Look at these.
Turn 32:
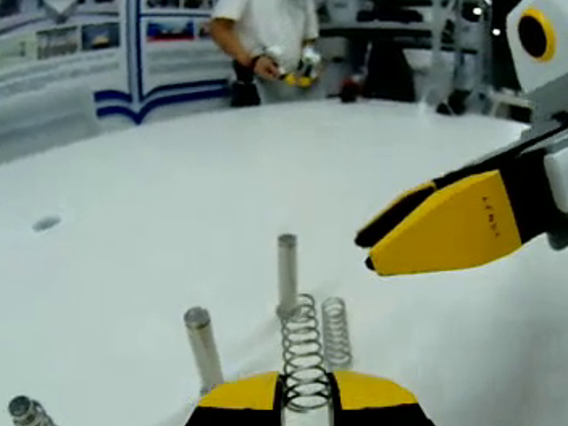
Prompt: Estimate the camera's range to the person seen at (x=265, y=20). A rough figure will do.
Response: ~124 centimetres.

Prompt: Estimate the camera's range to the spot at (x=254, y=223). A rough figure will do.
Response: ~36 centimetres.

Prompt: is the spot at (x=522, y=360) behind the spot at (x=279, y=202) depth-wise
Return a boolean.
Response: False

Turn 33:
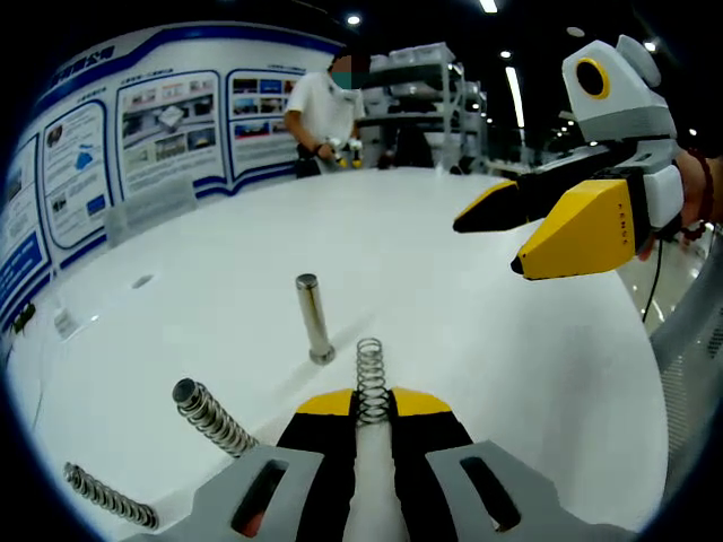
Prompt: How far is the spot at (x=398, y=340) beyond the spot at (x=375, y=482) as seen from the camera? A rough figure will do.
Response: ~8 centimetres.

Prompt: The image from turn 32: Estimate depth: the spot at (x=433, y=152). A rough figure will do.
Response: ~65 centimetres.

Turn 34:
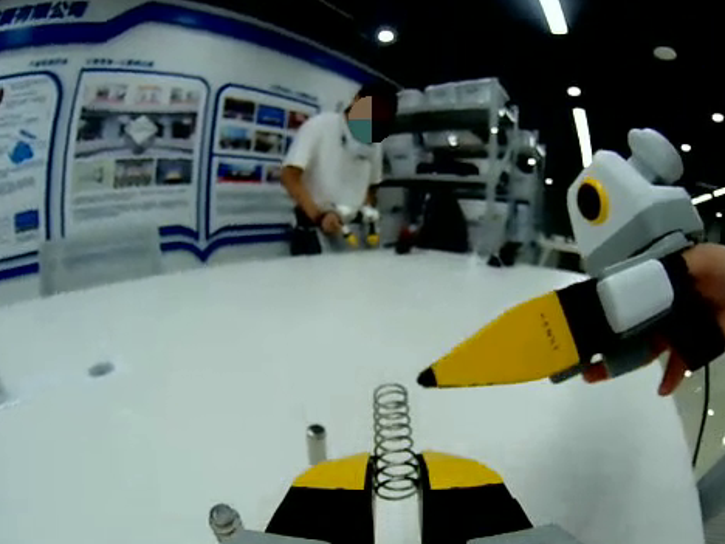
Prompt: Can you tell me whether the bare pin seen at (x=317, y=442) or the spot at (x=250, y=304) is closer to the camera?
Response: The bare pin seen at (x=317, y=442).

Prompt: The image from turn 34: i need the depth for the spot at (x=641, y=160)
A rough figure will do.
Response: ~13 centimetres.

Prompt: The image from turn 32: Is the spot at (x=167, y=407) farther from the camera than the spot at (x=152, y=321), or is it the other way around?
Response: The spot at (x=152, y=321).

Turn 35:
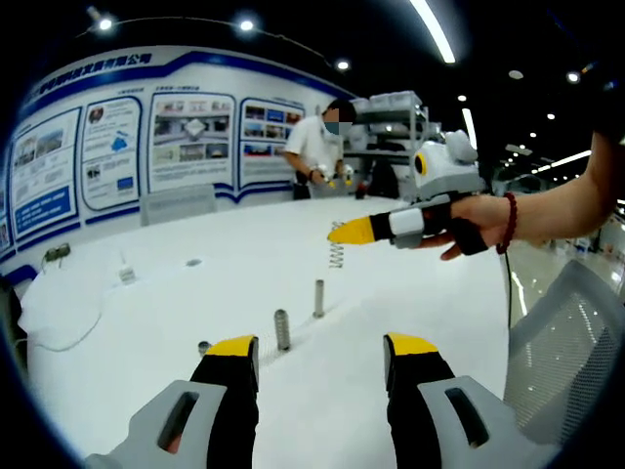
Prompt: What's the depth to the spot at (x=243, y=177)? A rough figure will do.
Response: ~222 centimetres.

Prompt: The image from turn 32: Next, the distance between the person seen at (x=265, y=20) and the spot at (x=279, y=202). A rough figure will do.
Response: ~114 centimetres.

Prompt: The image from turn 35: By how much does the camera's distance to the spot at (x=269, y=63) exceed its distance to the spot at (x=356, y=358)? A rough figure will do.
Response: ~167 centimetres.

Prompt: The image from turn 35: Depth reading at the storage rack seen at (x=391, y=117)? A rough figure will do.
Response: ~226 centimetres.

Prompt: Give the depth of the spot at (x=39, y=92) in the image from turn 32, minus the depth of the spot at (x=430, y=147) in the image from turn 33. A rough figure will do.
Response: -53 centimetres.

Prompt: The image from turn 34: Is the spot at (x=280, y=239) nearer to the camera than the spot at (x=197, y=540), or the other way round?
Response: The spot at (x=197, y=540).

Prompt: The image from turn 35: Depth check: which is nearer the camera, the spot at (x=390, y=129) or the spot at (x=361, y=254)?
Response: The spot at (x=361, y=254).

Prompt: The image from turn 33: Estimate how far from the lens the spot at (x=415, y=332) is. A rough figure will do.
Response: ~17 centimetres.

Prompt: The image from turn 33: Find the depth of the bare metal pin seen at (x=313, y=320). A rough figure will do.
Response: ~13 centimetres.

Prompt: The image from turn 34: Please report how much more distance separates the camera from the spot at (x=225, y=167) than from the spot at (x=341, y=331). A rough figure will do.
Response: ~160 centimetres.

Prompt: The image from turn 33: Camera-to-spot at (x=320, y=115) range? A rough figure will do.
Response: ~109 centimetres.

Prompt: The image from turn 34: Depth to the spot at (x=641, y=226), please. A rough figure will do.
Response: ~12 centimetres.

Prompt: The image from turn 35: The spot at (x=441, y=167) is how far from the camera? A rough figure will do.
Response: ~17 centimetres.

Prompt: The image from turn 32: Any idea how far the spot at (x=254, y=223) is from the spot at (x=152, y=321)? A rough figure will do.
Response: ~16 centimetres.

